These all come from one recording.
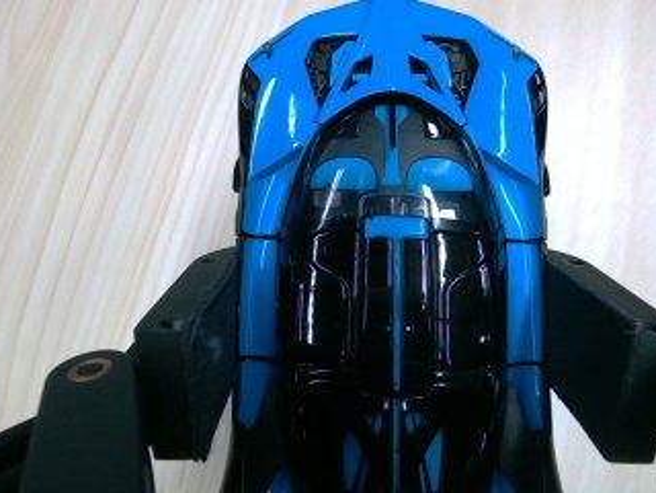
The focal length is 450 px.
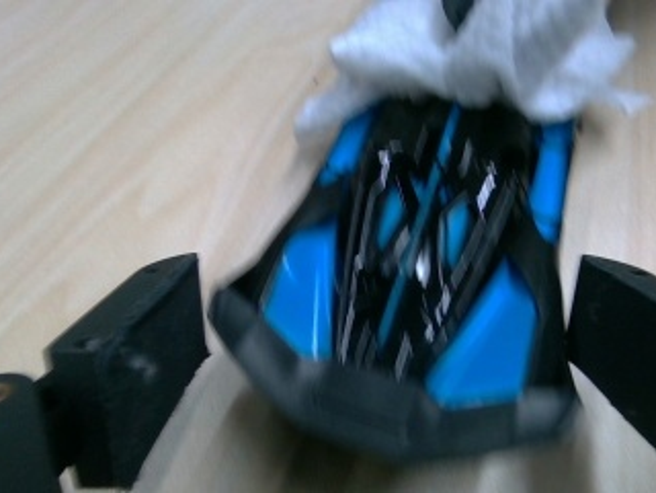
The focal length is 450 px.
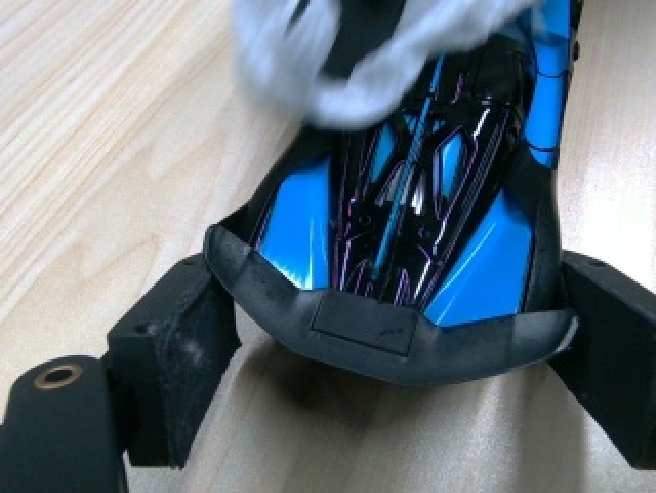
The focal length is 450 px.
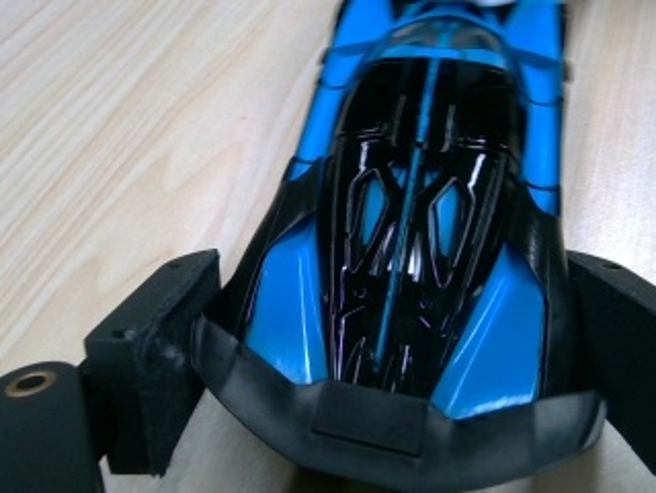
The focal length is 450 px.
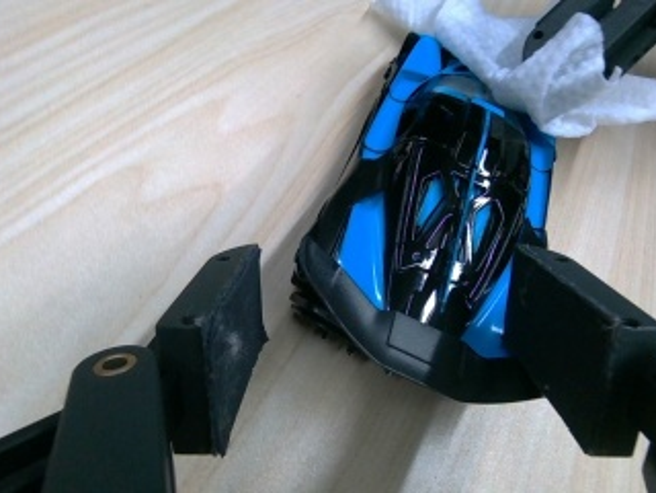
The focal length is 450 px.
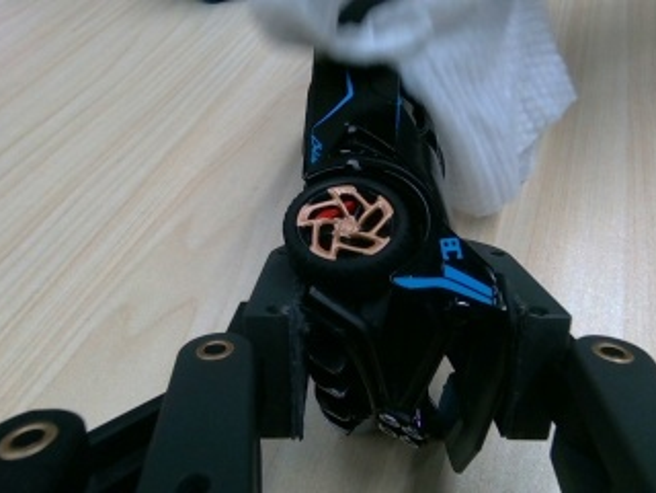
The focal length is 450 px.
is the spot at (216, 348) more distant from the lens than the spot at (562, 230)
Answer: no
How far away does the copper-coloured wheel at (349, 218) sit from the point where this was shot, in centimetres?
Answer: That's 8.3 cm.
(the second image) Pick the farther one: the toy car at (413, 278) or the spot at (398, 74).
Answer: The spot at (398, 74) is deeper.
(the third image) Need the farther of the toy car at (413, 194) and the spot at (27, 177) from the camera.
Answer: My answer is the spot at (27, 177).
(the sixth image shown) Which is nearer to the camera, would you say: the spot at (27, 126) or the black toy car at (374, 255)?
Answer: The black toy car at (374, 255) is closest.
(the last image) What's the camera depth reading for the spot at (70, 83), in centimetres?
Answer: Estimated at 24.9 cm.
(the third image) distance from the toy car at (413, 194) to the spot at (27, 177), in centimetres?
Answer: roughly 13.7 cm
